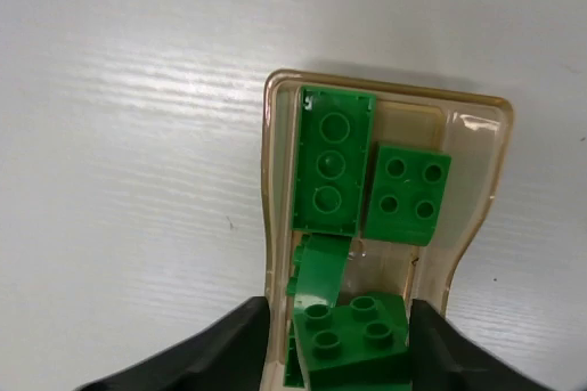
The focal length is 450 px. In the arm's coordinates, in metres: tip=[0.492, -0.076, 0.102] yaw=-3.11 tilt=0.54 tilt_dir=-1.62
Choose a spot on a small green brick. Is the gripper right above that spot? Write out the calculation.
Small green brick: at (352, 345)
Where the gripper would land: (330, 260)
Gap right in the picture ≈ 0.007 m
Gap up in the picture ≈ -0.007 m
Picture right, in the arm's axes = (cos(yaw), sin(yaw)) = (cos(-3.11), sin(-3.11)) = (-1.000, -0.032)
Picture up, in the arm's axes = (-sin(yaw), cos(yaw)) = (0.032, -1.000)
Move = gap right × picture right + gap up × picture up = 0.007 × (-1.000, -0.032) + (-0.007) × (0.032, -1.000) = (-0.007, 0.007) m
Goal = tip + move = (0.492, -0.076) + (-0.007, 0.007) = (0.485, -0.069) m
Length of the move = √((-0.007)² + 0.007²) = 0.010 m
Lined up (within 0.02 m)? 0.010 < 0.02, so yes
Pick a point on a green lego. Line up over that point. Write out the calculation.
Green lego: at (410, 176)
Where the gripper would land: (330, 260)
Gap right in the picture ≈ 0.034 m
Gap up in the picture ≈ 0.035 m
Picture right, in the arm's axes = (cos(yaw), sin(yaw)) = (cos(-3.11), sin(-3.11)) = (-1.000, -0.032)
Picture up, in the arm's axes = (-sin(yaw), cos(yaw)) = (0.032, -1.000)
Move = gap right × picture right + gap up × picture up = 0.034 × (-1.000, -0.032) + 0.035 × (0.032, -1.000) = (-0.033, -0.036) m
Goal = tip + move = (0.492, -0.076) + (-0.033, -0.036) = (0.459, -0.112) m
Length of the move = √((-0.033)² + (-0.036)²) = 0.049 m
Lined up before the move (within 0.02 m)? 0.049 ≥ 0.02, so no
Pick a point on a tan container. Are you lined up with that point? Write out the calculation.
Tan container: at (461, 124)
Where the gripper would land: (330, 260)
Gap right in the picture ≈ 0.059 m
Gap up in the picture ≈ 0.056 m
Picture right, in the arm's axes = (cos(yaw), sin(yaw)) = (cos(-3.11), sin(-3.11)) = (-1.000, -0.032)
Picture up, in the arm's axes = (-sin(yaw), cos(yaw)) = (0.032, -1.000)
Move = gap right × picture right + gap up × picture up = 0.059 × (-1.000, -0.032) + 0.056 × (0.032, -1.000) = (-0.057, -0.058) m
Goal = tip + move = (0.492, -0.076) + (-0.057, -0.058) = (0.435, -0.134) m
Length of the move = √((-0.057)² + (-0.058)²) = 0.081 m
Lined up (within 0.02 m)? 0.081 ≥ 0.02, so no
